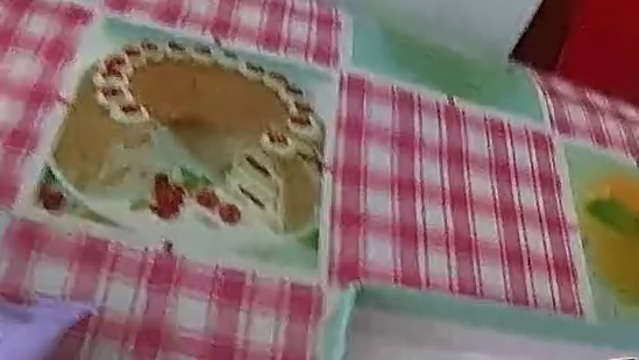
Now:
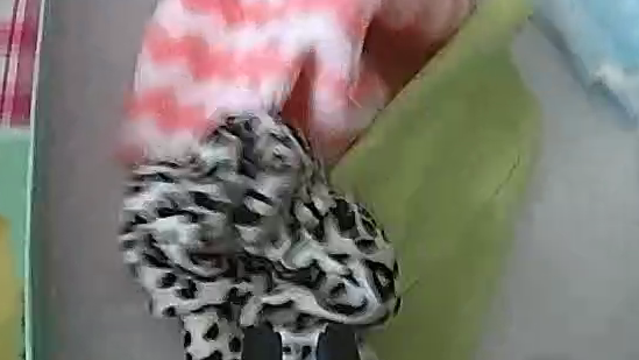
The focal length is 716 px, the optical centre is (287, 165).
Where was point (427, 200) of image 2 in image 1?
out of view
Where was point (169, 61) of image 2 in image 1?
out of view
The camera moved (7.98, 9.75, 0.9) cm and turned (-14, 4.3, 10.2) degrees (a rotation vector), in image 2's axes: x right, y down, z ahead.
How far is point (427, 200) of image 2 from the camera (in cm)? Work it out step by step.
In image 1: out of view, so can't triangulate
Estimated depth ≈ 20.5 cm
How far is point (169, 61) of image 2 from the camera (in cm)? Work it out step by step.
In image 1: out of view, so can't triangulate
Estimated depth ≈ 19.4 cm
